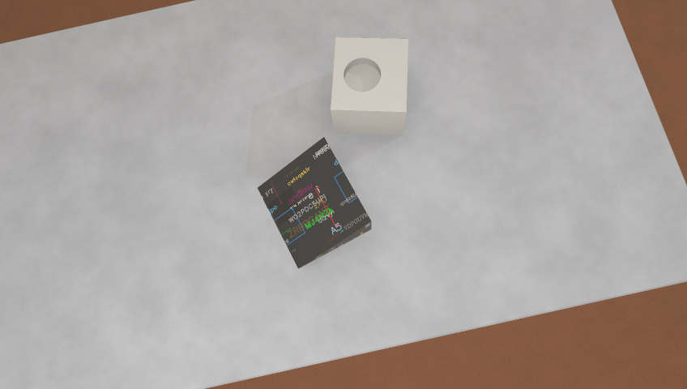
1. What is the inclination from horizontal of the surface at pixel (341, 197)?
roughly 27°
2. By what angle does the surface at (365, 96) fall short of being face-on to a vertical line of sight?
roughly 0°
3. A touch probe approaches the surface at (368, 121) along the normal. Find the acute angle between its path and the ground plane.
roughly 0°
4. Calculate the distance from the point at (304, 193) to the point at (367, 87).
roughly 5.6 inches
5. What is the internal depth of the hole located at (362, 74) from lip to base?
roughly 0.5 inches
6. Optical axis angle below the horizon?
roughly 76°
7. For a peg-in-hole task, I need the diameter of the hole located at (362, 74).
roughly 1.7 inches
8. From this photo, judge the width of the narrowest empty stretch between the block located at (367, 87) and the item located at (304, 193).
roughly 1.0 inches
